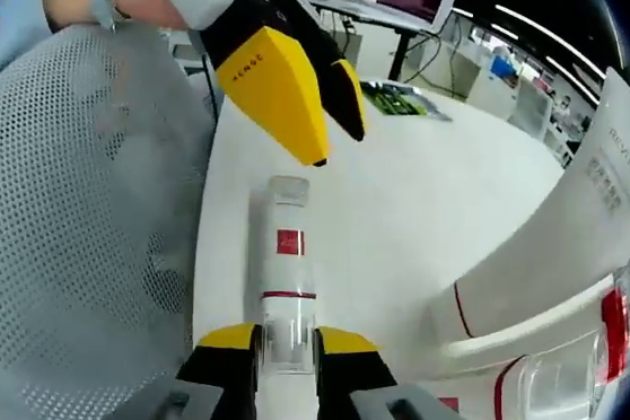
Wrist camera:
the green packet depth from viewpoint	33 centimeters
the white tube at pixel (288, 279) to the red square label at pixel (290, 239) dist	2 centimeters
